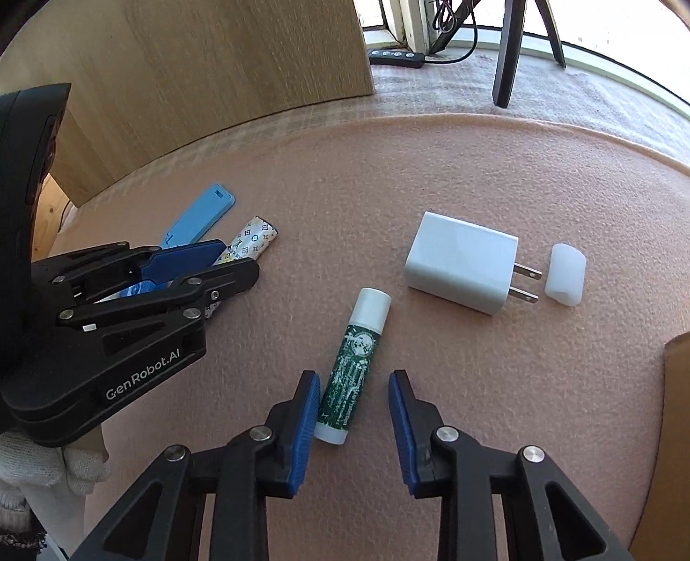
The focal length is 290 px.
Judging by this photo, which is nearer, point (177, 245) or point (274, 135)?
point (177, 245)

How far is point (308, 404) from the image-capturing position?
92 millimetres

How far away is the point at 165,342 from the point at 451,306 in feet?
0.40

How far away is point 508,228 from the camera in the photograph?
0.14 m

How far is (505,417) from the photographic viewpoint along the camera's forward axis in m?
0.10

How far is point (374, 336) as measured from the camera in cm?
12.6

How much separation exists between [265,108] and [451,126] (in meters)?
0.18

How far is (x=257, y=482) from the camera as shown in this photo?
0.06 meters

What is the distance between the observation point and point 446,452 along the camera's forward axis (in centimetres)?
6.6

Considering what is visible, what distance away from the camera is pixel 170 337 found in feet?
0.27

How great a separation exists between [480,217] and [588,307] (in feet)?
0.26

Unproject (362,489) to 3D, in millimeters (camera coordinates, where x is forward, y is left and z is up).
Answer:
(106, -7, -94)

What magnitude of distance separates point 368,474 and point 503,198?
0.17 meters

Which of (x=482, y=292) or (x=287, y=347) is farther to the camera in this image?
(x=287, y=347)

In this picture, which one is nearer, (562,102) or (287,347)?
(287,347)

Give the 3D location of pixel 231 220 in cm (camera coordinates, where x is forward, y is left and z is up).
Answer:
(19.5, 8.2, 4.4)

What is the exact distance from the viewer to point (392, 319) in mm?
137

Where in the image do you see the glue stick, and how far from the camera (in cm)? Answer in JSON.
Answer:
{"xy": [354, 363], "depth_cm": 12.0}
